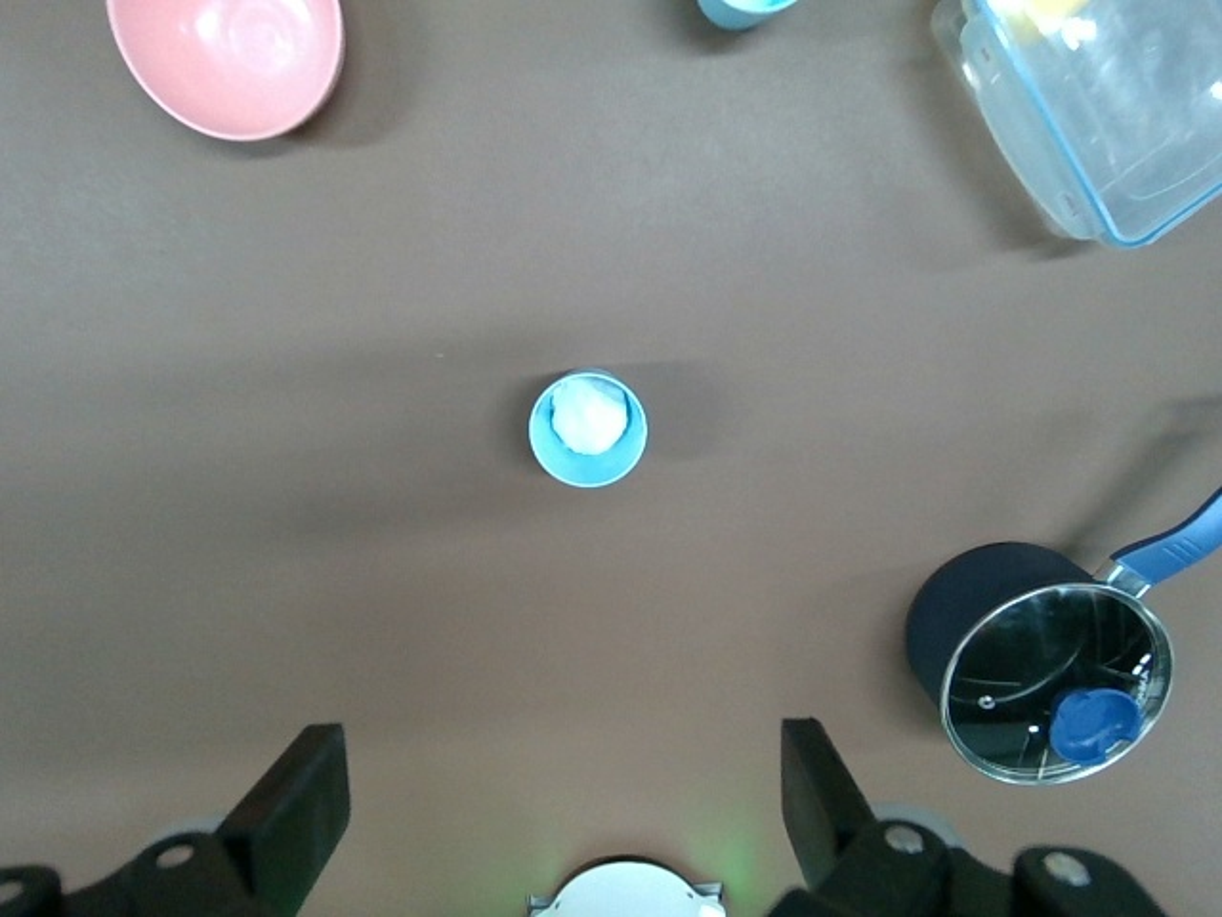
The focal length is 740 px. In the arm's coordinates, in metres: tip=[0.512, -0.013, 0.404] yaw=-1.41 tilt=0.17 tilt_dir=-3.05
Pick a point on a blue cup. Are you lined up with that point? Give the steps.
Blue cup: pixel (575, 469)
Going straight down, the gripper lands at: (601, 387)
Offset right in the image ≈ -0.019 m
Offset up in the image ≈ -0.057 m
Image right, in the arm's axes = (cos(yaw), sin(yaw)) = (cos(-1.41), sin(-1.41)) = (0.160, -0.987)
Image up, in the arm's axes = (-sin(yaw), cos(yaw)) = (0.987, 0.160)
Move = offset right × image right + offset up × image up = -0.019 × (0.160, -0.987) + (-0.057) × (0.987, 0.160) = (-0.059, 0.010) m
Target = tip + move = (0.512, -0.013) + (-0.059, 0.010) = (0.453, -0.003) m
Length of the move = √((-0.059)² + 0.010²) = 0.060 m
Lined up (within 0.02 m)? 0.060 ≥ 0.02, so no
